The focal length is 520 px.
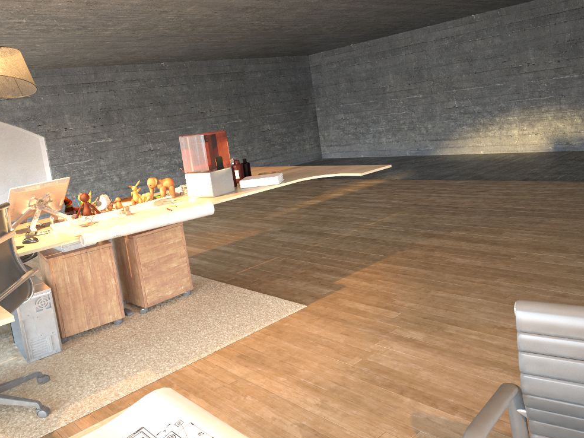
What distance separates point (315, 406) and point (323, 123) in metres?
11.0

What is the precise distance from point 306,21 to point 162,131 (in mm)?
4054

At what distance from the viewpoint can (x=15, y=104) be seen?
27.7ft

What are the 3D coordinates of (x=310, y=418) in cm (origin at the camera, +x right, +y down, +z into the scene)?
(8, 83, 228)

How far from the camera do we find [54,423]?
8.27 ft

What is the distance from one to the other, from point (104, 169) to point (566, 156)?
7.88 meters

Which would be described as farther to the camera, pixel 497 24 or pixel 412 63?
pixel 412 63

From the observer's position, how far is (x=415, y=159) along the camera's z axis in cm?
1054

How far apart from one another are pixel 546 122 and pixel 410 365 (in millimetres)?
7803

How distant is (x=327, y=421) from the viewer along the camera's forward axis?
2245 mm

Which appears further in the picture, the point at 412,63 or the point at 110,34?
the point at 412,63

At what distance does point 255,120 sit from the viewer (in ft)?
38.4

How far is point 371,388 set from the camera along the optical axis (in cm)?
243

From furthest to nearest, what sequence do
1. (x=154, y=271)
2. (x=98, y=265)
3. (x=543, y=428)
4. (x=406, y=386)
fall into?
1. (x=154, y=271)
2. (x=98, y=265)
3. (x=406, y=386)
4. (x=543, y=428)

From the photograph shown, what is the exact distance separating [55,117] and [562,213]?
25.8 feet

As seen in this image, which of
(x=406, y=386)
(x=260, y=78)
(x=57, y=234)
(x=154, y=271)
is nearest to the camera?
(x=406, y=386)

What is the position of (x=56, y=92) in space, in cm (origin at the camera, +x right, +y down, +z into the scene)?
(-405, -217, 884)

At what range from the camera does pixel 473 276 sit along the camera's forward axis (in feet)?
11.8

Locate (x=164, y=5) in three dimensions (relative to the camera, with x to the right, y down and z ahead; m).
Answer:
(-1.32, -2.21, 5.25)

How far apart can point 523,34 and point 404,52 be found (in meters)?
2.49

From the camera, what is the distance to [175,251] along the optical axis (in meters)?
3.87

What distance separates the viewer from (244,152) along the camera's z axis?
1156cm

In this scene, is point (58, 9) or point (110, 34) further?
point (110, 34)
